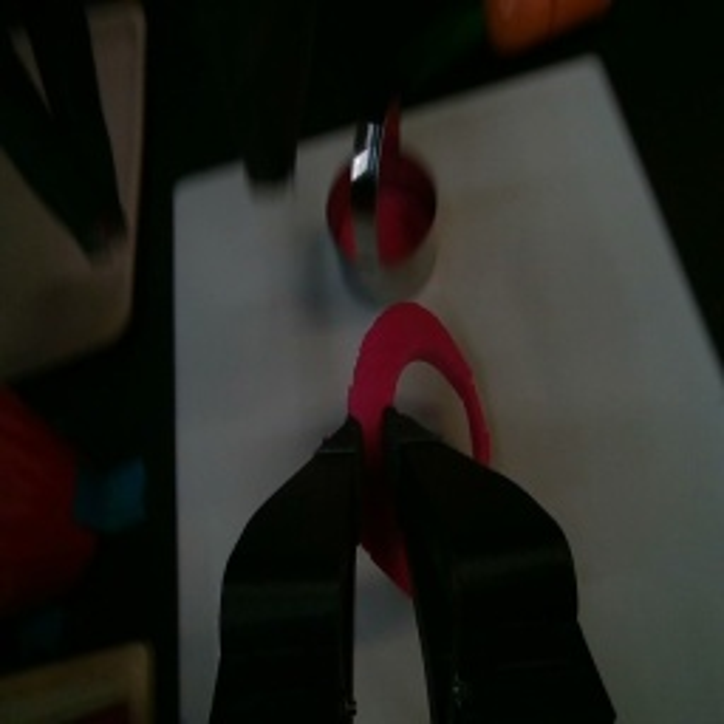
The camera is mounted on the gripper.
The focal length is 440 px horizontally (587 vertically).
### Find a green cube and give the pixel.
I can't tell, because I don't see any green cube.

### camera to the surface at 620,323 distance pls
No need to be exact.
The estimated depth of the surface at 620,323 from the camera is 222 mm.

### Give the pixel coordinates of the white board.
598,340

